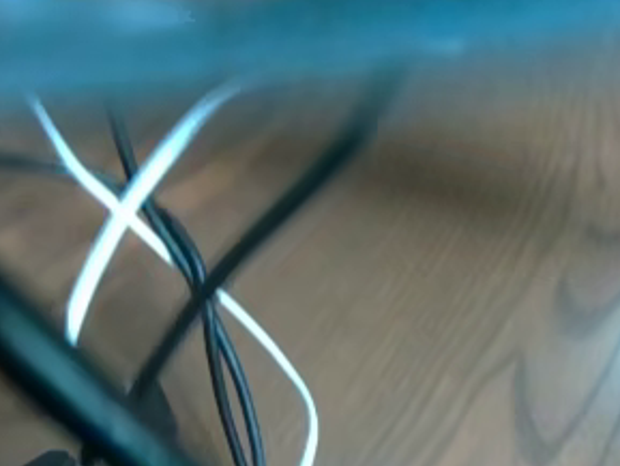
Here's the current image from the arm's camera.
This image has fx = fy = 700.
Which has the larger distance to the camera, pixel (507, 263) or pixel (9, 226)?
pixel (507, 263)
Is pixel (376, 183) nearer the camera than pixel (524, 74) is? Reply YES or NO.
YES
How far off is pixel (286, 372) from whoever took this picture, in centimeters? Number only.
32.4
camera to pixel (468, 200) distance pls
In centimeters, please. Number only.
43.0
